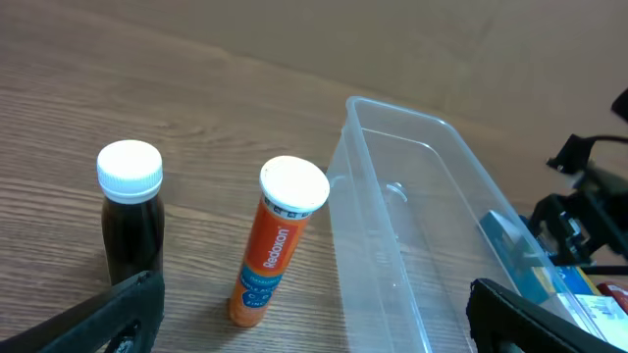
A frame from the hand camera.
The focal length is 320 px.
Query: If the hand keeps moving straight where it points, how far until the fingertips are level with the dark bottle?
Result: Around 3.0 inches forward.
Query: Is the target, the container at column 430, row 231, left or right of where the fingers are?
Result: Looks like right.
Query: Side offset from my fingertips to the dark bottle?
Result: About 3.6 inches to the left.
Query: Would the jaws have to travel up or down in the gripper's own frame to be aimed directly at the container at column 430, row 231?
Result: You'd move down.
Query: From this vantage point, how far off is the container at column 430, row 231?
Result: Looks like 14.4 inches.
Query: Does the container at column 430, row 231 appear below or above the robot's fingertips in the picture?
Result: The container at column 430, row 231 appears above the robot's fingertips in the picture.
